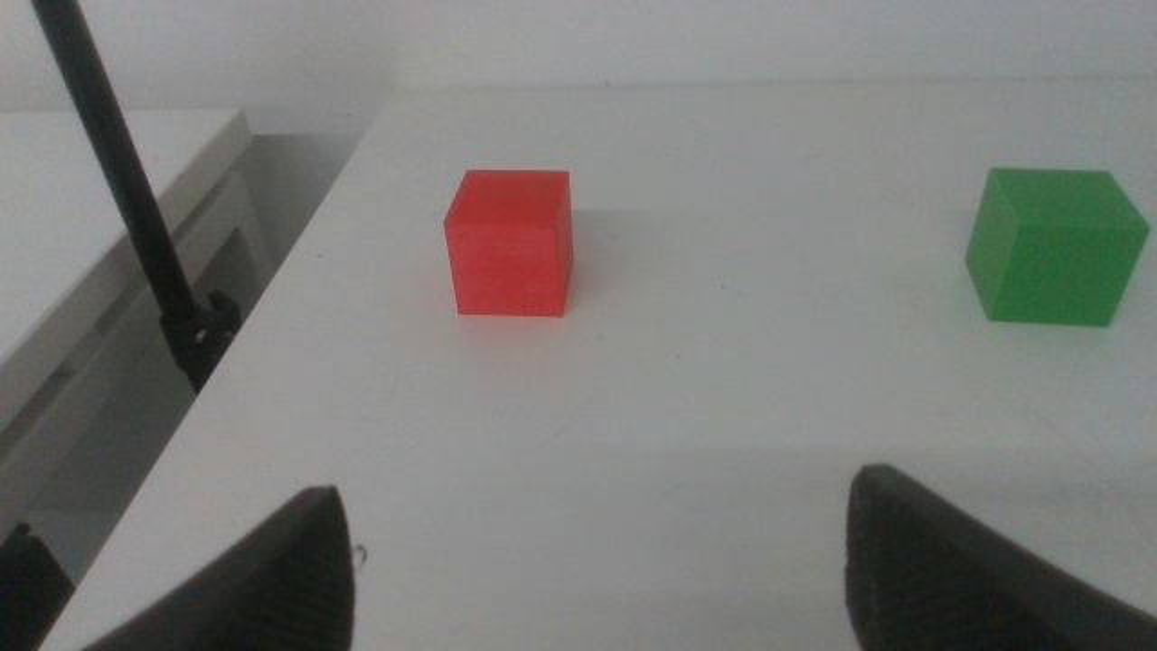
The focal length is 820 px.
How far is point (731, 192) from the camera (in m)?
0.47
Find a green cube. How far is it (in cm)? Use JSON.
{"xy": [1058, 245], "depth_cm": 33.7}
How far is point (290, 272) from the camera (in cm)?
42.5
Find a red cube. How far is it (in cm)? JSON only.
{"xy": [510, 239], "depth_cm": 35.4}
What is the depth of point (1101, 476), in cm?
28.7
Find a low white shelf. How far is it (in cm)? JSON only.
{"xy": [55, 199], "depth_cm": 49.7}
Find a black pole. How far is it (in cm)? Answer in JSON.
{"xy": [127, 201], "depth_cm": 42.9}
